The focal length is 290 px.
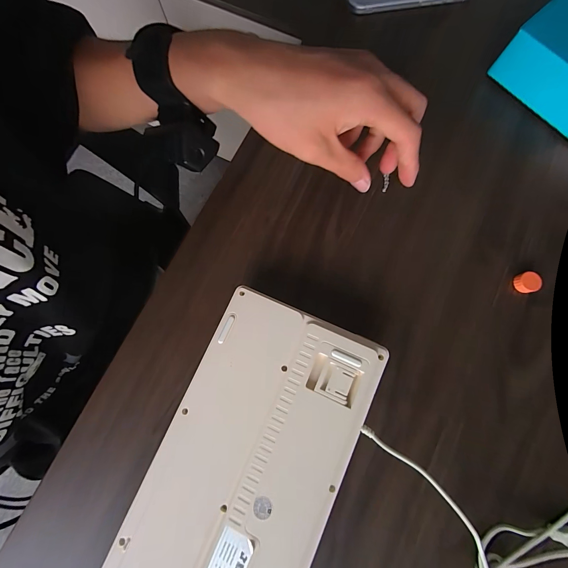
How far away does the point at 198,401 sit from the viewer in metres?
0.233

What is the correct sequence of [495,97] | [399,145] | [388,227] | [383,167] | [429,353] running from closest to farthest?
1. [399,145]
2. [383,167]
3. [429,353]
4. [388,227]
5. [495,97]

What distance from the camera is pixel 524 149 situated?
307 millimetres

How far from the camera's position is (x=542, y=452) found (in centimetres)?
24.6

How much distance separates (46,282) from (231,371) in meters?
0.157

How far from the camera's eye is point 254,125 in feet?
0.655

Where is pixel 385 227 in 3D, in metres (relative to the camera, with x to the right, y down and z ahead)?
(0.101, -0.057, 0.287)

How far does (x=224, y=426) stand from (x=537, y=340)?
290 mm

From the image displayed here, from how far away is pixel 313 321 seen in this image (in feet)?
0.782

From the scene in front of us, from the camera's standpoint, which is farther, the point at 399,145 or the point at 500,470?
the point at 500,470

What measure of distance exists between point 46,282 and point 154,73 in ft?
0.571

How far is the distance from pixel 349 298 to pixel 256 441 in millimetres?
144

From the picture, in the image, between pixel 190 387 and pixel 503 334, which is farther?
pixel 503 334

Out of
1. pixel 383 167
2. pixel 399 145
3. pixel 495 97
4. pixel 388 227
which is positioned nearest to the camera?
pixel 399 145

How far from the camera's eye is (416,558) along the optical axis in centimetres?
23.3

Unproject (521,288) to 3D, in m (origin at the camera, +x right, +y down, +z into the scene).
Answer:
(0.220, 0.005, 0.267)

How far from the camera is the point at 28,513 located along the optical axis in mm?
251

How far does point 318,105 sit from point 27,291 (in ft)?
0.796

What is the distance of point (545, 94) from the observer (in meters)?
0.295

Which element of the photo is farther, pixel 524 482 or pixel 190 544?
pixel 524 482

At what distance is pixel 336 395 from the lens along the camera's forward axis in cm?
22.2

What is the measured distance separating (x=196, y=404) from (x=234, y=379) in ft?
0.122

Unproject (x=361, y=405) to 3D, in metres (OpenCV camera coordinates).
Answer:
(0.060, 0.094, 0.224)
